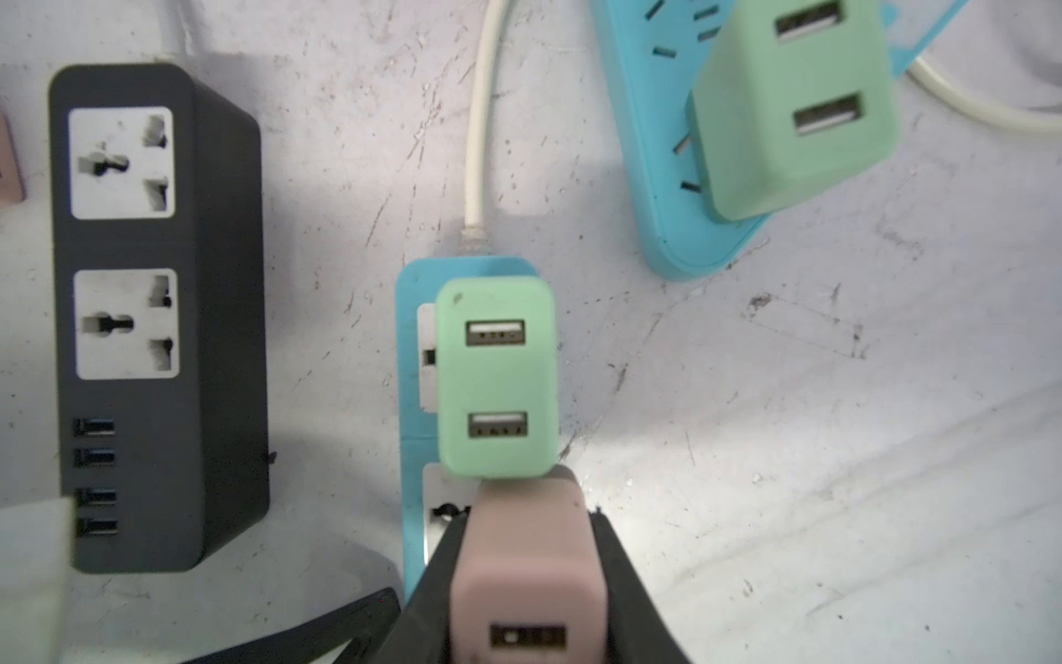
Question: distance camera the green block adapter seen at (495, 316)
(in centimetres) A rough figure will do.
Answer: 8 centimetres

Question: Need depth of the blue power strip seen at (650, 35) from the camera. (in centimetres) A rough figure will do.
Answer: 12 centimetres

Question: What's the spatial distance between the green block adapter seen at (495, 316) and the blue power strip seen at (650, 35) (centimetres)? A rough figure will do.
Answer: 11 centimetres

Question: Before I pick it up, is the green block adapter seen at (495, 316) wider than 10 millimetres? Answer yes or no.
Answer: Yes

